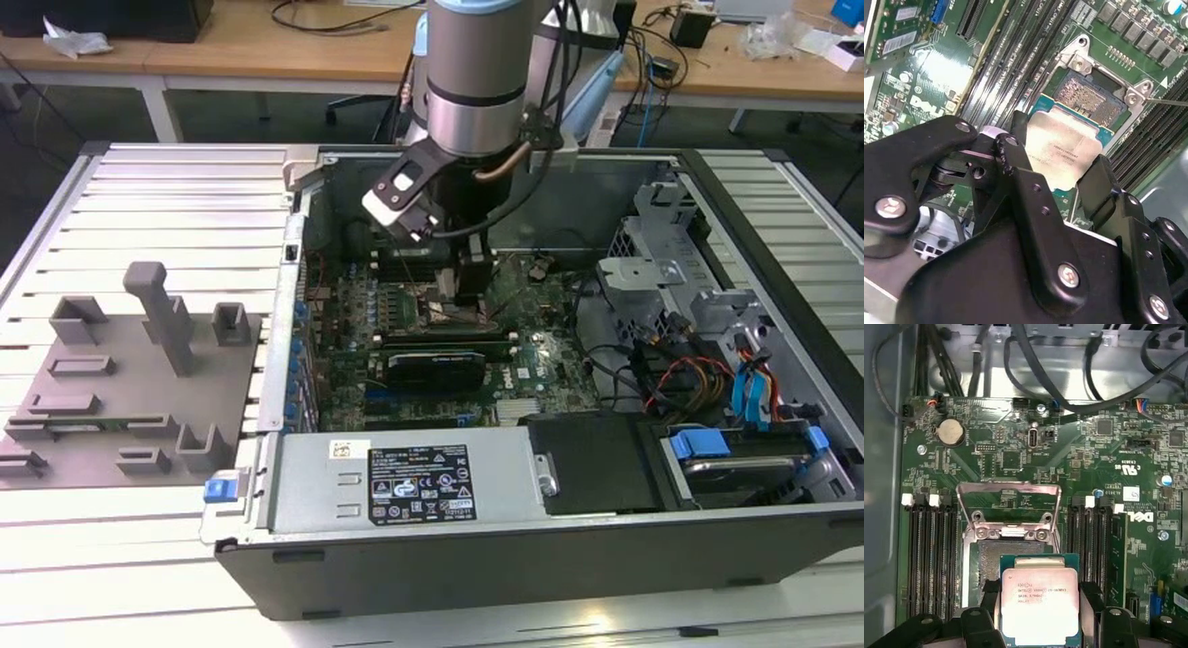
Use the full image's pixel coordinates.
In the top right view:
Give me the depth of the cpu seen at [1062, 145]. (Unit: millimetres)
Answer: 142 mm
Under 200 mm from the camera, the point at [1096, 285]?
Answer: Yes
Could you estimate how far the point at [1074, 64] is from the camera? (Unit: millimetres)
Answer: 176 mm
Find the distance between the point at [1146, 85] and the cpu seen at [1062, 145]. (Unit: millimetres)
Answer: 94 mm
Roughly how far is the point at [1111, 93] from the point at [1056, 225] in the actual scene? (Unit: millimetres)
Answer: 144 mm
